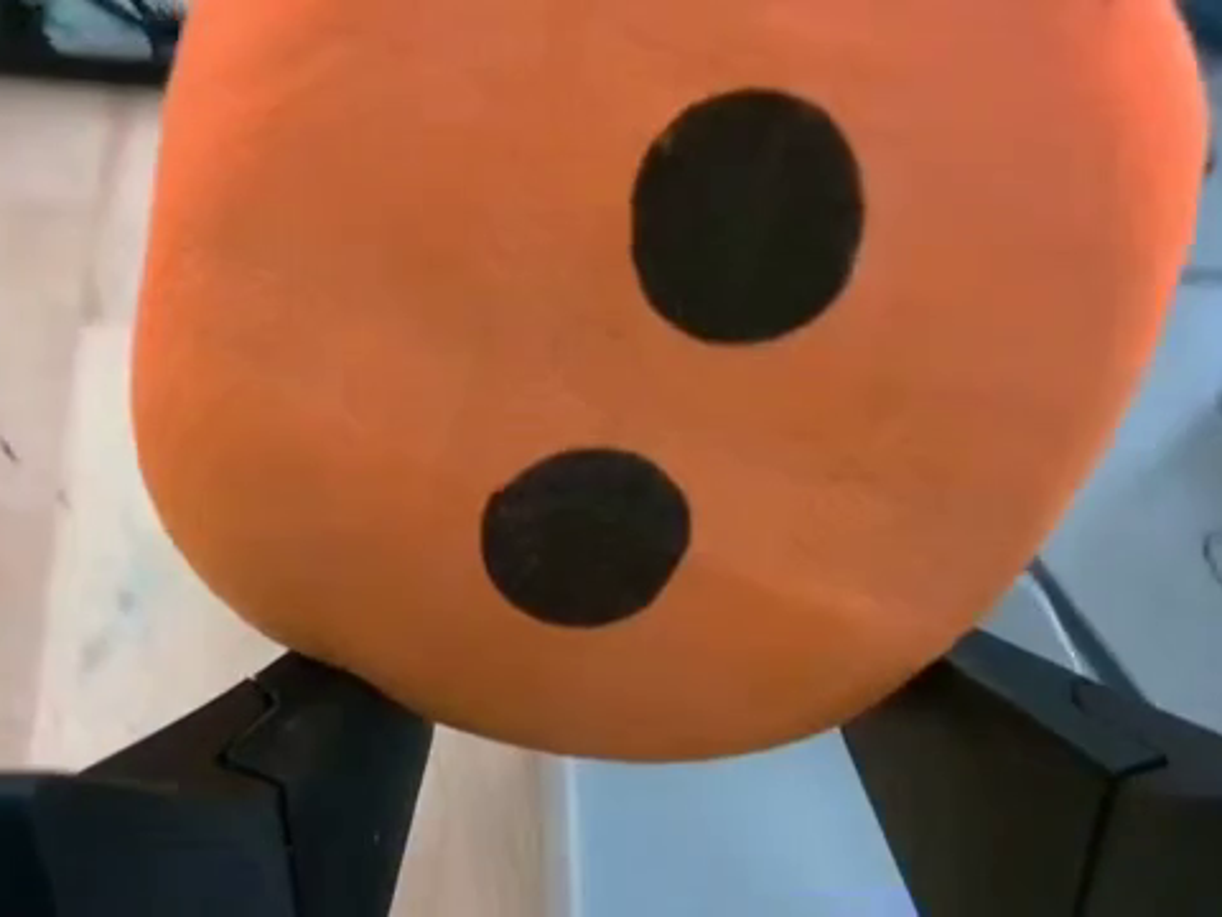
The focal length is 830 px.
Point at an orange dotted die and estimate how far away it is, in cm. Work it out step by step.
Pixel: (660, 289)
Edges: (136, 379), (1136, 379)
Size in pixels = 1136 - 136 = 1000 px
Physical size ≈ 7.8 cm
Depth = focal length * physical size / size in pixels = 830 * 7.8 / 1000 = 6.5 cm
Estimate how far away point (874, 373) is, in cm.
6.3
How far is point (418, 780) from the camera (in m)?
0.091
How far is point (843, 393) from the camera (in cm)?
6.3
